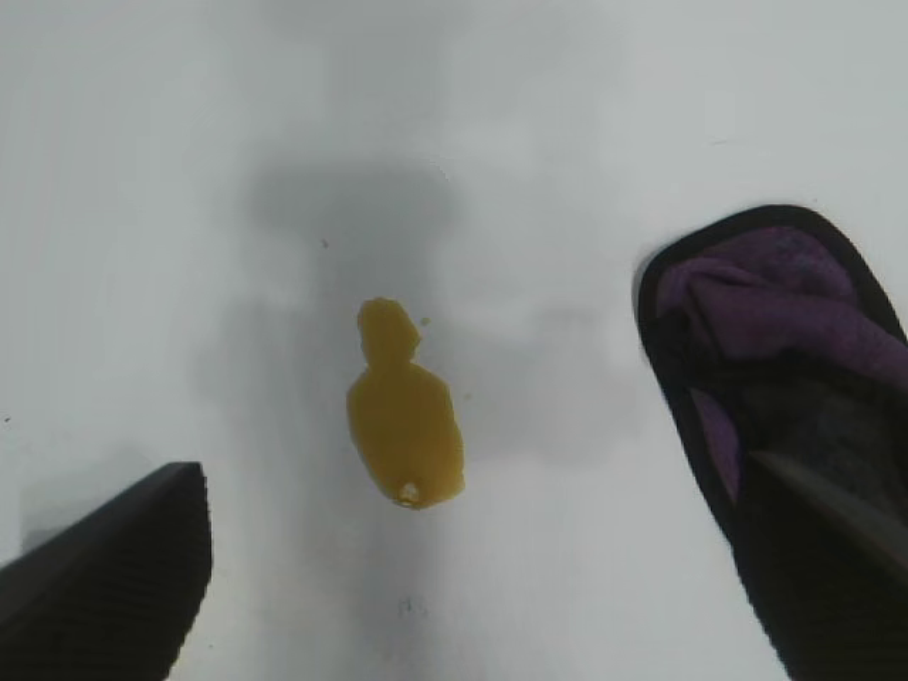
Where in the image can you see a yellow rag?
I can't see the yellow rag here.
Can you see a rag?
Yes
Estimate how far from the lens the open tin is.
This photo doesn't show any open tin.
